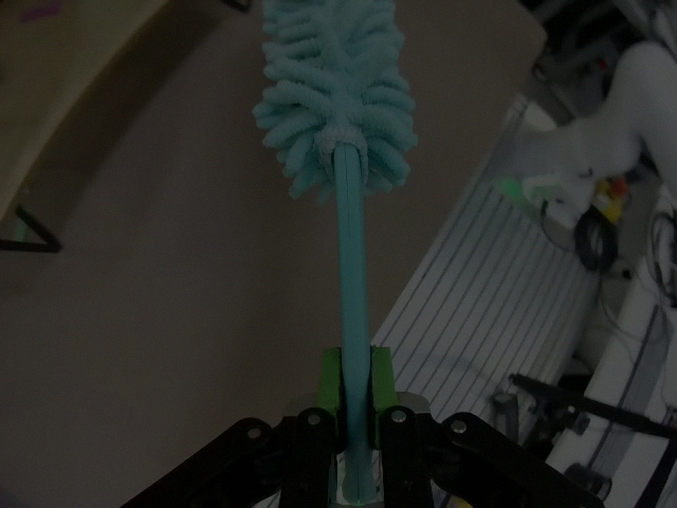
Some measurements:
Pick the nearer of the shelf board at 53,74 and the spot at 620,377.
The shelf board at 53,74.
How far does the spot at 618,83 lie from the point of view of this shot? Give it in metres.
0.429m.
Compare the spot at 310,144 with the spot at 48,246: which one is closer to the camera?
The spot at 310,144.
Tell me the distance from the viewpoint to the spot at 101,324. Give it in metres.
0.396m.
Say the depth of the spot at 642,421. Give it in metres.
0.339m.
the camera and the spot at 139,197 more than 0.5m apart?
No.
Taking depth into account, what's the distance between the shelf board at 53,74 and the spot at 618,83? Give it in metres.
0.704m.
